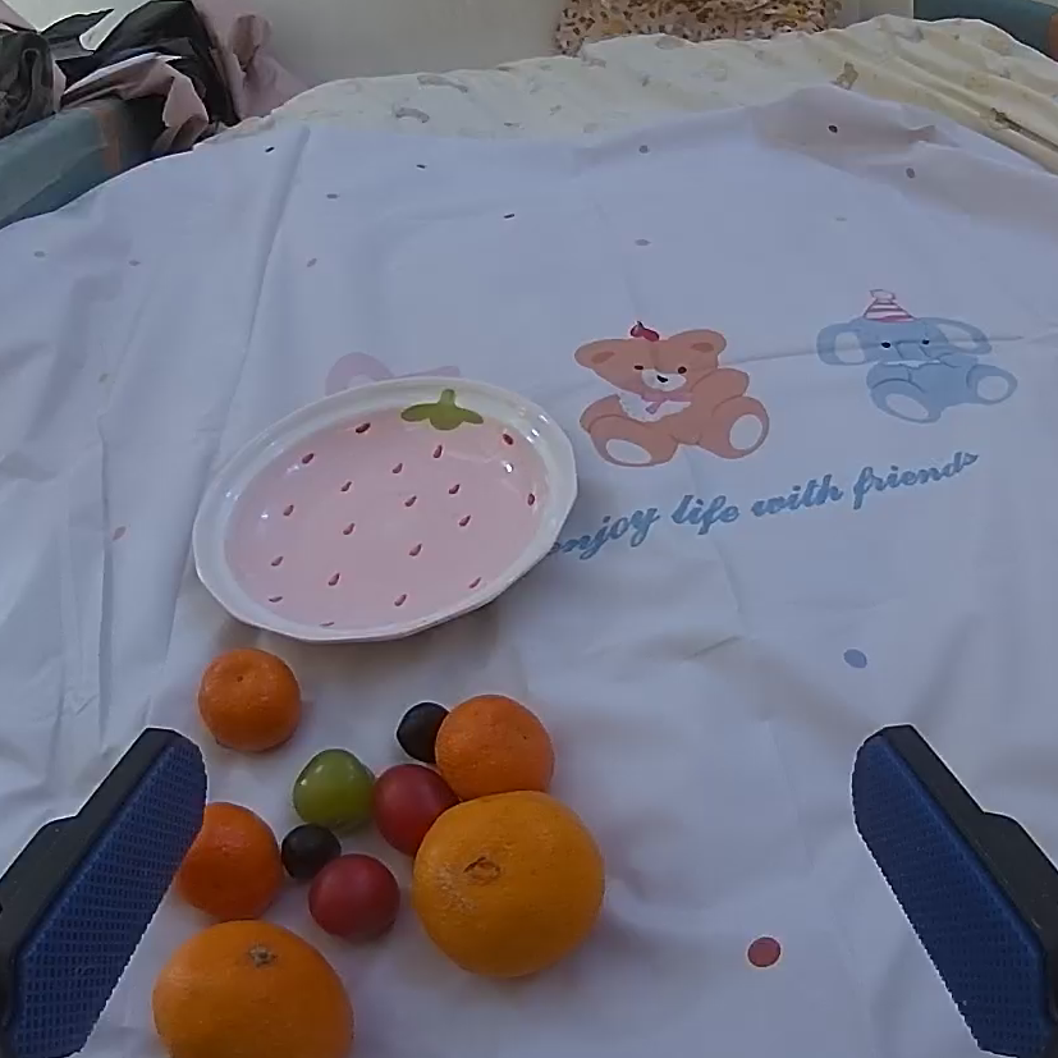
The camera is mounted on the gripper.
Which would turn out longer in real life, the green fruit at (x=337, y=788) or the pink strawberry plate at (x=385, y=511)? the pink strawberry plate
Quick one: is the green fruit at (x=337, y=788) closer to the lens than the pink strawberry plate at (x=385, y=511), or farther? closer
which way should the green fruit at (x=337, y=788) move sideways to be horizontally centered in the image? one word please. right
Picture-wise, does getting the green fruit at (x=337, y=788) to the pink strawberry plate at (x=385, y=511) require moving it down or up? up
